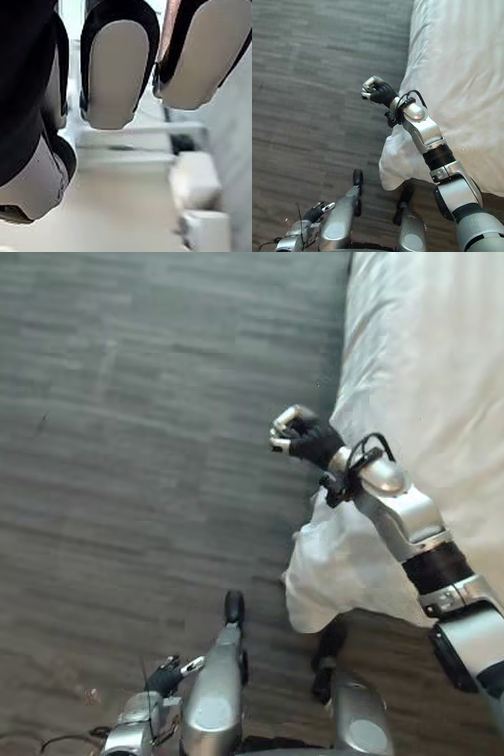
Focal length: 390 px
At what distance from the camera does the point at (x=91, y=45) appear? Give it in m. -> Close to 0.092m.
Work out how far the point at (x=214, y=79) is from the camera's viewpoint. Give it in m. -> Estimated at 0.113m.
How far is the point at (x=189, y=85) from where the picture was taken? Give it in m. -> Looks like 0.113m.
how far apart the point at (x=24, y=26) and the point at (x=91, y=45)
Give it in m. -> I'd say 0.025m.
